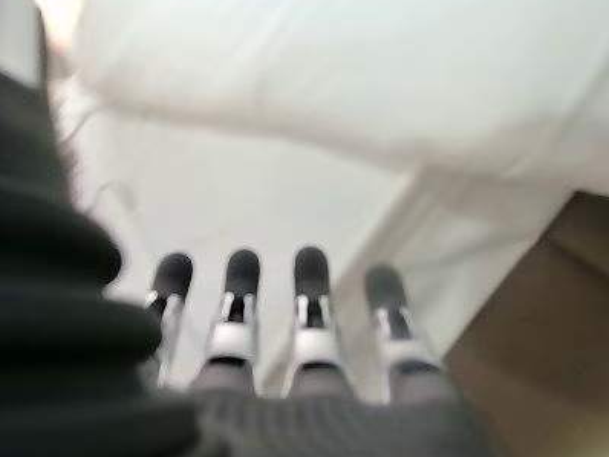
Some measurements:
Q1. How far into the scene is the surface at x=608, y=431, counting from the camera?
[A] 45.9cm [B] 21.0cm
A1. [A] 45.9cm

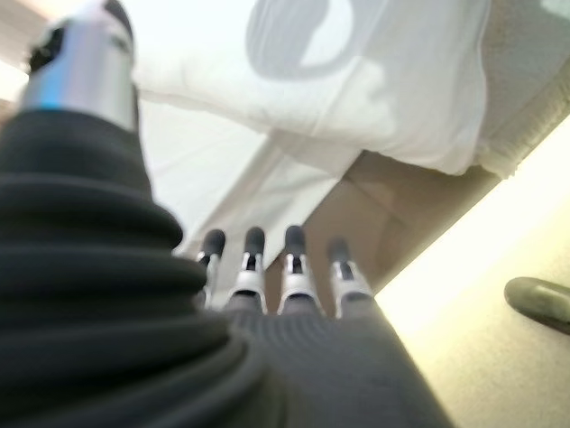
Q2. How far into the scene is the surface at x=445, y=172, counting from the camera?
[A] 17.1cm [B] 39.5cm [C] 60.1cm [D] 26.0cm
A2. [B] 39.5cm

